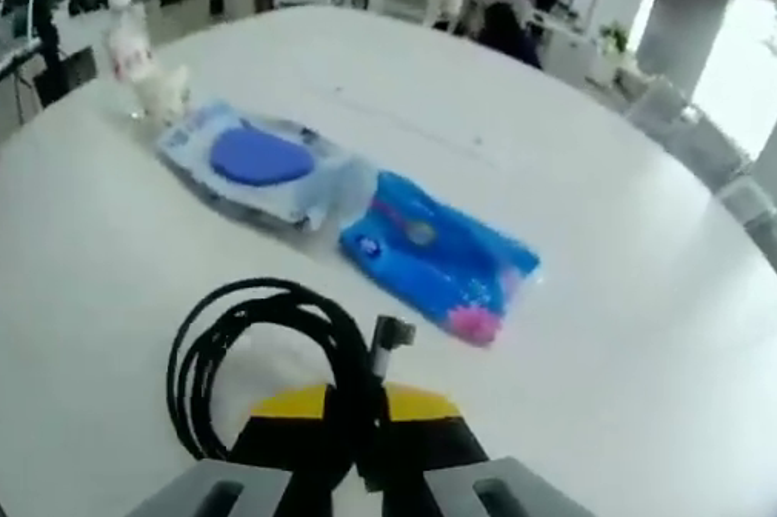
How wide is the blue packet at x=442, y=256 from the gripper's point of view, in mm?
Around 74 millimetres
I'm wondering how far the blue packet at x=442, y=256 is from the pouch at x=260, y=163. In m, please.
Around 0.17 metres
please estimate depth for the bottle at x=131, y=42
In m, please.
Around 0.27 metres
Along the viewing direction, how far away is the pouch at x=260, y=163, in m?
Around 0.28 metres
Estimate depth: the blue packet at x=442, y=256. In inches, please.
Around 9 inches
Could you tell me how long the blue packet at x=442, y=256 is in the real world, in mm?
Around 123 millimetres
